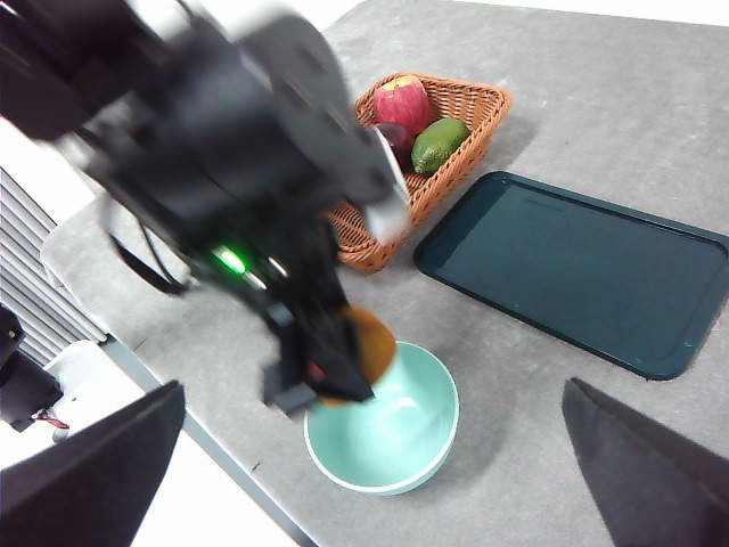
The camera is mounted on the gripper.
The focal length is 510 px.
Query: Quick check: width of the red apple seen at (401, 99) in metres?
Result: 0.07 metres
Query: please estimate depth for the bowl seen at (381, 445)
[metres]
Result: 0.42 metres
